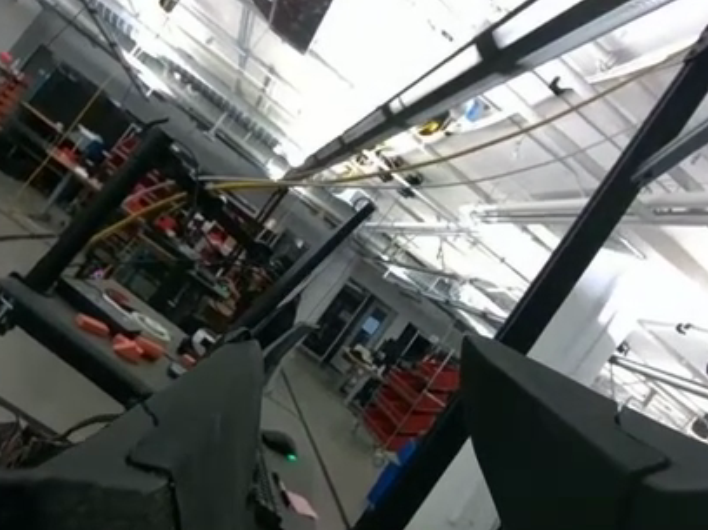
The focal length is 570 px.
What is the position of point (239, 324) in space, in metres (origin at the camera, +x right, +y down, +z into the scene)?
(-0.200, 0.102, 0.964)

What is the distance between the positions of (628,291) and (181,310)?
309.8 cm

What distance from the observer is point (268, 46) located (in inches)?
193.84

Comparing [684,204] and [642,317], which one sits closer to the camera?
[684,204]

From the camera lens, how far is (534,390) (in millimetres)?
81

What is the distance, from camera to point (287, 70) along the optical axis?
16.231 feet

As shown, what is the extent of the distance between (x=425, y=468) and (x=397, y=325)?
16.404 ft

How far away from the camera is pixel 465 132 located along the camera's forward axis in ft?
13.810

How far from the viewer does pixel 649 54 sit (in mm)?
2710

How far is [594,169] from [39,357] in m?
3.542

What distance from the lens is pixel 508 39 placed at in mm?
1962

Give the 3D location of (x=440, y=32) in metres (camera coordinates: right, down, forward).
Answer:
(0.479, -1.301, 3.159)

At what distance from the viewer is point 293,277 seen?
0.954 meters

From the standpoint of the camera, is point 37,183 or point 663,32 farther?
point 37,183

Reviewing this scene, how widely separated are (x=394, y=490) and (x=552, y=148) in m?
3.562

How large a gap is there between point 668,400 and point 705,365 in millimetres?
649

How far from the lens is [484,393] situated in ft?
0.311

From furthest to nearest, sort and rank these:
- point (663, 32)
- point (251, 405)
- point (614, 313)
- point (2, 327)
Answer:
point (614, 313) > point (663, 32) > point (2, 327) > point (251, 405)

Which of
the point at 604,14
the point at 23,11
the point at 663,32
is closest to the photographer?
the point at 604,14

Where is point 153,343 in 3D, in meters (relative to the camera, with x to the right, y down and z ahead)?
(-0.440, 0.171, 1.207)

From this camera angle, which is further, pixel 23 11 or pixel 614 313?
pixel 23 11

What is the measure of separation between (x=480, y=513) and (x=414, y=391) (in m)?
1.734

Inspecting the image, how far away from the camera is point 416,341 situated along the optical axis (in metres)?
5.678
